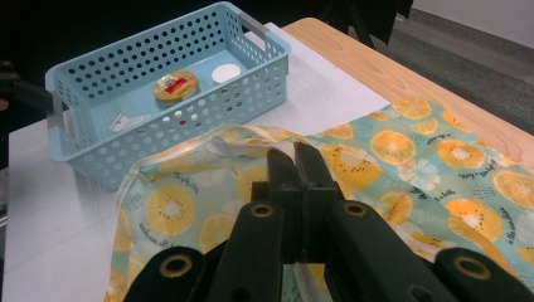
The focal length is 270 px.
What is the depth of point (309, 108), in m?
0.39
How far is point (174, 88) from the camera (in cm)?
41.5
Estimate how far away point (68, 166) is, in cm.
38.2
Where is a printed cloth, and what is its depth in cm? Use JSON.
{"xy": [447, 190], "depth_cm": 28.2}
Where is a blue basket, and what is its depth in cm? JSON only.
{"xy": [101, 84], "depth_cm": 43.4}
